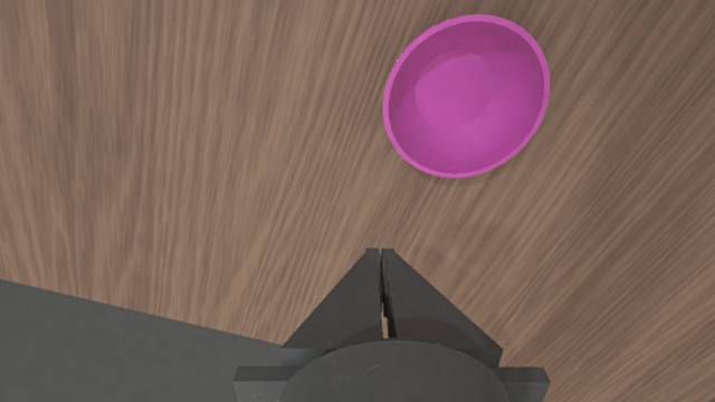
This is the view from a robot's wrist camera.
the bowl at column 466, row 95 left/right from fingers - right: 6.1 cm
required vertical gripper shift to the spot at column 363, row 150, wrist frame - up: 0.9 cm
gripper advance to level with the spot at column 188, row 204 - 12.1 cm
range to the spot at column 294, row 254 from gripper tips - 16.6 cm
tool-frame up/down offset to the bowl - up: 5.1 cm
